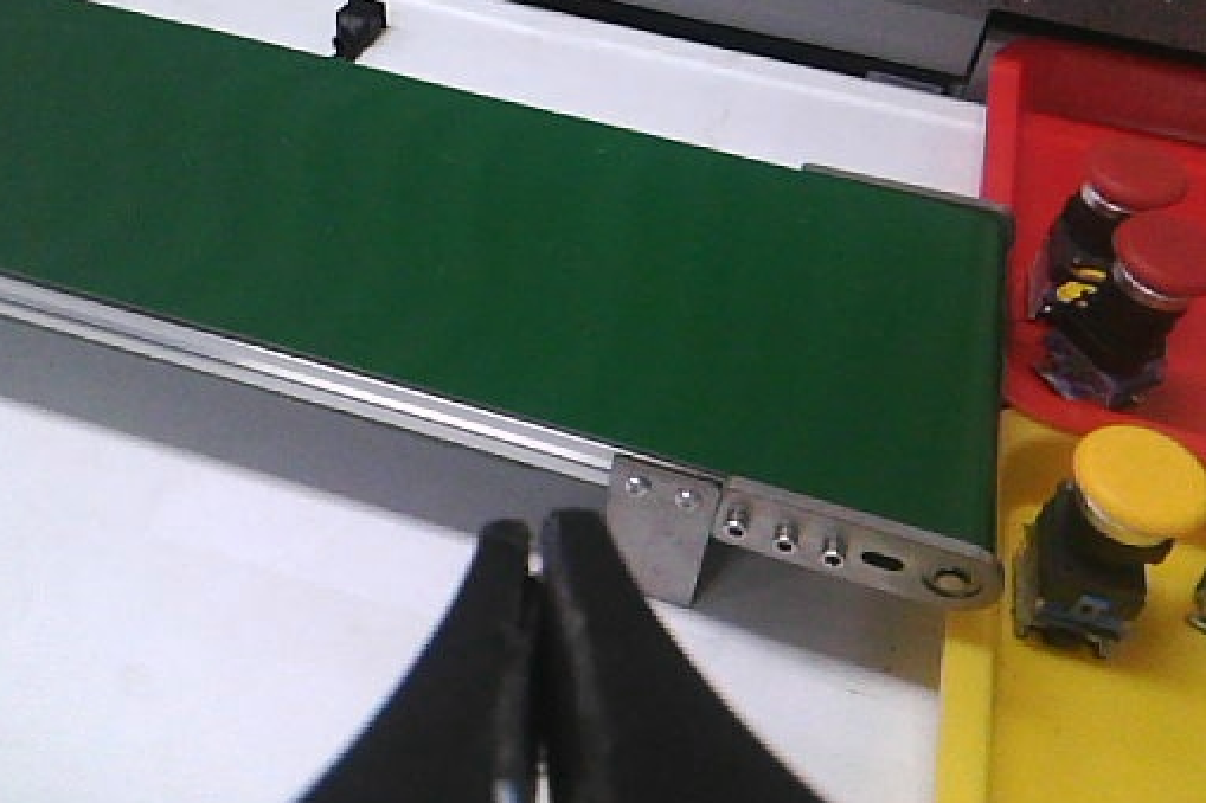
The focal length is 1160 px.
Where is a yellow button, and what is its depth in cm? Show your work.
Pixel: (1145, 484)
Edge pixels: (1085, 496), (1203, 467)
Apparent size = √((1203 − 1085)² + (496 − 467)²) = 122 px
Real size ≈ 3.6 cm
Distance = focal length × real size / apparent size = 1160 × 3.6 / 122 = 34.2 cm
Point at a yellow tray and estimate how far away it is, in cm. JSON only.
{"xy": [1145, 766], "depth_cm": 35.3}
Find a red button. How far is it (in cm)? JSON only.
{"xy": [1166, 252], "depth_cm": 40.1}
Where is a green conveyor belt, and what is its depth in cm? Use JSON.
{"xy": [681, 304], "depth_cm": 38.8}
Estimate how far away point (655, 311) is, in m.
0.385
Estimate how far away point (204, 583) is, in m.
0.386
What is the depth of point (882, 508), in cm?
33.4
